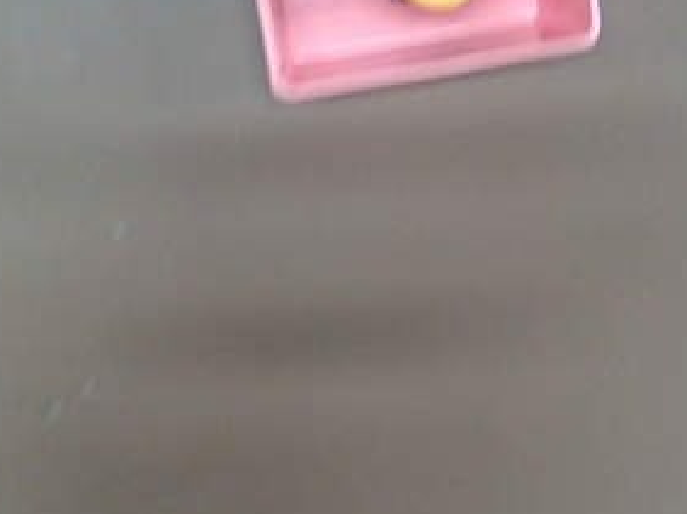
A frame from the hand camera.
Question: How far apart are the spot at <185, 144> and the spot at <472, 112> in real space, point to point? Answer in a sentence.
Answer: Between the spot at <185, 144> and the spot at <472, 112>, the distance is 14.9 centimetres.

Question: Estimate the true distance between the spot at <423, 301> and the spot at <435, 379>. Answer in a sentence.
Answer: The spot at <435, 379> lies at a distance from the spot at <423, 301> of about 4.7 centimetres.

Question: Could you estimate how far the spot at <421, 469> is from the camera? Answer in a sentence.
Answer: Along the camera's viewing axis, the spot at <421, 469> is 54.2 centimetres out.

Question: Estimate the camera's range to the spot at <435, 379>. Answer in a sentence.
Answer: The spot at <435, 379> lies at roughly 52.8 centimetres from the camera.

